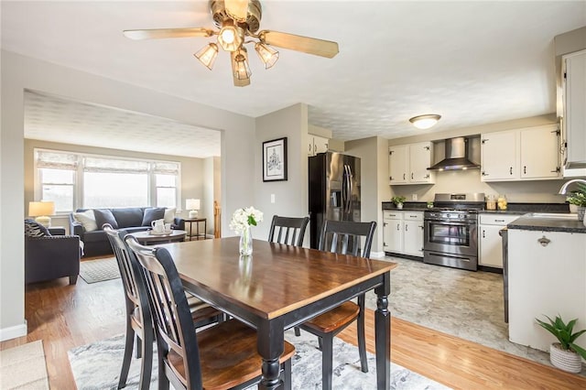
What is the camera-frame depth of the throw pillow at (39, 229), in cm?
344.5
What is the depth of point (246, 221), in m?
1.725
